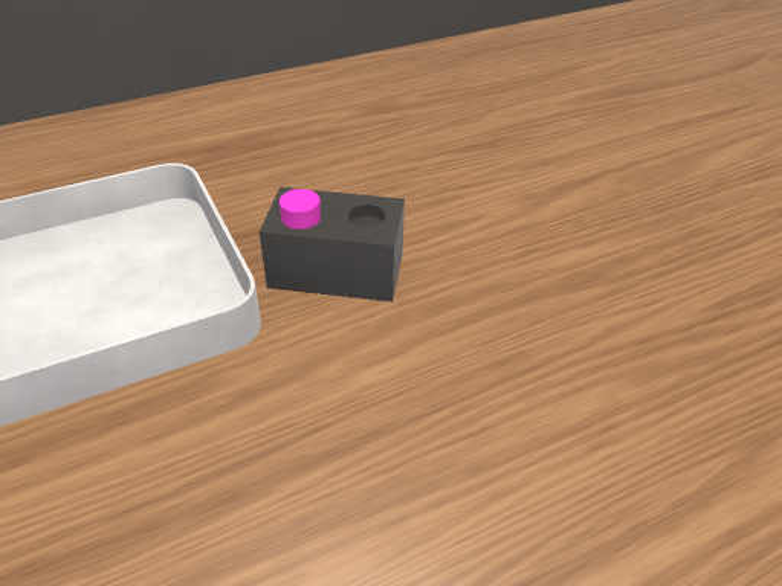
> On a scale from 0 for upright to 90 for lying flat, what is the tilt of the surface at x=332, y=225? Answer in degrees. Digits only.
90
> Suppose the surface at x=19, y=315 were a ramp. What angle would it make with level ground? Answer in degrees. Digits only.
0
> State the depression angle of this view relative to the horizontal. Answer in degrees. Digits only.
42
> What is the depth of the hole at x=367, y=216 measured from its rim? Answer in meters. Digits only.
0.01
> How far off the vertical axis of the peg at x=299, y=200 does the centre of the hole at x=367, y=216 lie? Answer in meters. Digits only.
0.04
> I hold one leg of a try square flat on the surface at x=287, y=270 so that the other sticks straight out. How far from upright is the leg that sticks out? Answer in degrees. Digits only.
90
